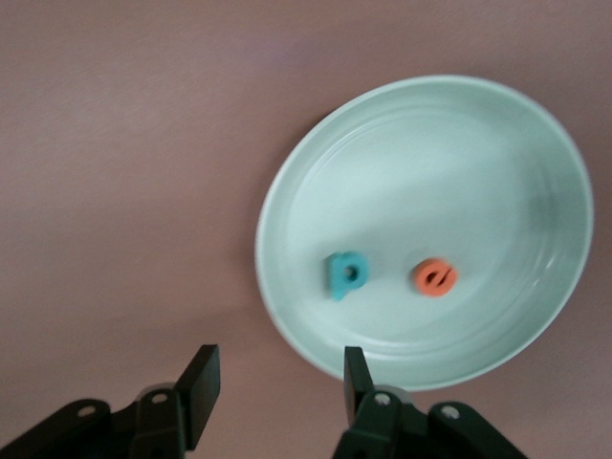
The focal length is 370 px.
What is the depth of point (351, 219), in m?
0.233
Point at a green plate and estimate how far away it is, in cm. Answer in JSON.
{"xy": [535, 162], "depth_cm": 21.5}
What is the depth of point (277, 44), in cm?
20.5
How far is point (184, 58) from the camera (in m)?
0.206
